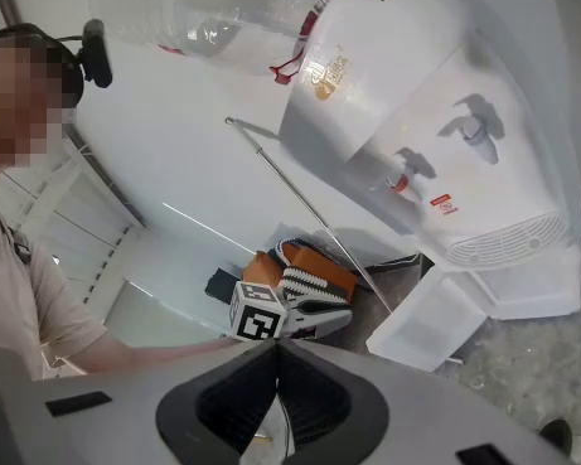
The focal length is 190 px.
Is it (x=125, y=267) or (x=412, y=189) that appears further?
(x=125, y=267)

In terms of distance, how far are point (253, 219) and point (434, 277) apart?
105.0cm

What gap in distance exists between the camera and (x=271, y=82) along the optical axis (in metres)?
0.457

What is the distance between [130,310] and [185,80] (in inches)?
150.03

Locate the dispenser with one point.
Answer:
[439,111]

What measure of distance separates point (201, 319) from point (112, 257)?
2.039 meters

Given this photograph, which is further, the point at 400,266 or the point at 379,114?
the point at 400,266

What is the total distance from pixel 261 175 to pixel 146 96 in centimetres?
63.4

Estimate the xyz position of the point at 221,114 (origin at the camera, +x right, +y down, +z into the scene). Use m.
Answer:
(-0.242, -0.432, 0.607)

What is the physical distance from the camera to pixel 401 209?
308 millimetres

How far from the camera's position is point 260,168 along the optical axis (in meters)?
0.791

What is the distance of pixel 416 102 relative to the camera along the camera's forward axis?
0.572ft

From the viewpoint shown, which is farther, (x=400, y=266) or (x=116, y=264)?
(x=116, y=264)

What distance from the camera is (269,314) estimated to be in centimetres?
24.0

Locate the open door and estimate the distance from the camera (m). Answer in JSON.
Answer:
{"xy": [430, 318], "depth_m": 0.440}

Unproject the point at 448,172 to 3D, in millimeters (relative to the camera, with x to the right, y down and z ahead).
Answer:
(223, -88, 226)

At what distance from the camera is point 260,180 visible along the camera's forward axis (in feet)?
2.836

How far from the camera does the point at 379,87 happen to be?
15.8cm

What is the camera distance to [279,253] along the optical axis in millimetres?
1114
